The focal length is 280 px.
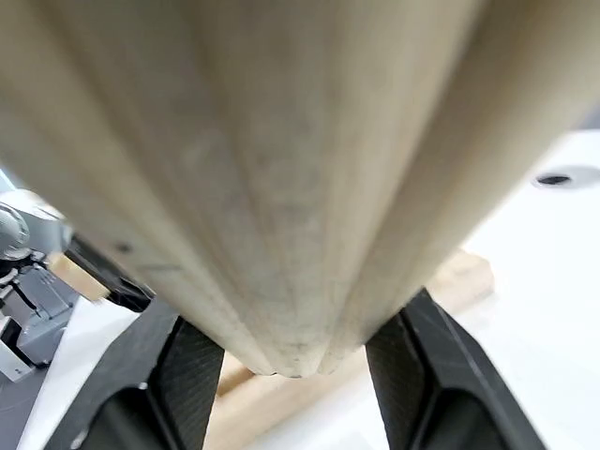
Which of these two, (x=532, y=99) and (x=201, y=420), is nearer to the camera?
(x=532, y=99)

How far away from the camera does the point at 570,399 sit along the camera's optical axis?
0.440 feet

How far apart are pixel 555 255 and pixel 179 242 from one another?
268 mm

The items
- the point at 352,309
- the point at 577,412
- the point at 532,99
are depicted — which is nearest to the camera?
the point at 532,99

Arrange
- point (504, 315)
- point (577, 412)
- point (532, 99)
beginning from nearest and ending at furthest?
point (532, 99)
point (577, 412)
point (504, 315)

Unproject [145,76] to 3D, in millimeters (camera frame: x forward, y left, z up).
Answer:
(30, 16, 17)

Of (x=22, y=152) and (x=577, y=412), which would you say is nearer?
(x=22, y=152)

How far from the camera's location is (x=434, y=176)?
0.040 m

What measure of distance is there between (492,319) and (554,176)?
0.211 metres

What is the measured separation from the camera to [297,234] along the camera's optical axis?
0.146ft

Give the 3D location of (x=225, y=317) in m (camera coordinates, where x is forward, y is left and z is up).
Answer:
(0.062, 0.016, -0.016)

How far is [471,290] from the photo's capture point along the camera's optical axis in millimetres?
202

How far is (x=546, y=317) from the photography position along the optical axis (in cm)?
17.5

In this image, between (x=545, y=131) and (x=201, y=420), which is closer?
(x=545, y=131)

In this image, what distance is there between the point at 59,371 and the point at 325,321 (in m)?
0.417

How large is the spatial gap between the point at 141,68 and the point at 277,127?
0.015 meters

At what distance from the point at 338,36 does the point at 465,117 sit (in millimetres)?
18

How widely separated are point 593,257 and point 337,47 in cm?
26.6

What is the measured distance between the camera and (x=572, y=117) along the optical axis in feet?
0.118

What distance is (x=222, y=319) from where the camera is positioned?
62 mm

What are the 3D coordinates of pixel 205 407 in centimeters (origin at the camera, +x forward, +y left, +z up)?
(7.3, 2.3, -4.2)

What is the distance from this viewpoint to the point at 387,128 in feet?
0.114

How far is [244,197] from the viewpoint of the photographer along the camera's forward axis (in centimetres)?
4.0
